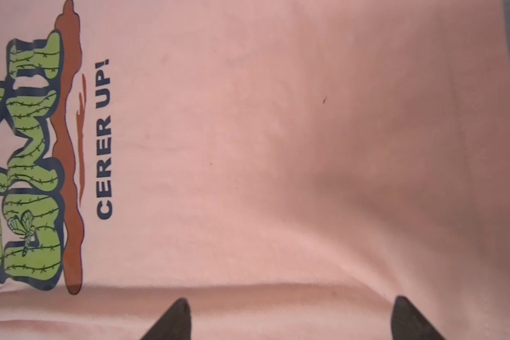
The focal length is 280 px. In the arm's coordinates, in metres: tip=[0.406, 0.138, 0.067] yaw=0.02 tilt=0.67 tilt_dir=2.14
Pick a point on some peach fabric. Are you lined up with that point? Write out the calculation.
Peach fabric: pixel (321, 181)
Where the gripper would land, going straight down: (325, 269)
Offset right in the image ≈ -0.001 m
Offset up in the image ≈ 0.040 m
Image right, in the arm's axes = (cos(yaw), sin(yaw)) = (cos(0.02), sin(0.02)) = (1.000, 0.020)
Image up, in the arm's axes = (-sin(yaw), cos(yaw)) = (-0.020, 1.000)
Move = offset right × image right + offset up × image up = -0.001 × (1.000, 0.020) + 0.040 × (-0.020, 1.000) = (-0.002, 0.040) m
Goal = tip + move = (0.406, 0.138) + (-0.002, 0.040) = (0.404, 0.178) m
Distance to move = √((-0.002)² + 0.040²) = 0.040 m
Lined up (within 0.02 m)? 0.040 ≥ 0.02, so no
